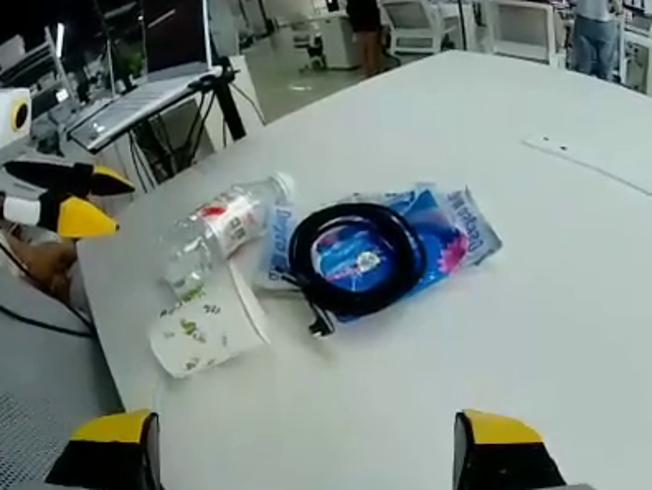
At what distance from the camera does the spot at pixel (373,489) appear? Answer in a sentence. The camera is separated from the spot at pixel (373,489) by 16.5 centimeters.
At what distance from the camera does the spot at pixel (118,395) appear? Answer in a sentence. The camera is separated from the spot at pixel (118,395) by 27.3 centimeters.
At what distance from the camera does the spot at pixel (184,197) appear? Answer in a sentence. The camera is separated from the spot at pixel (184,197) by 49.5 centimeters.
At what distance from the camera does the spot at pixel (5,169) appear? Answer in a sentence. The camera is separated from the spot at pixel (5,169) by 20.1 centimeters.
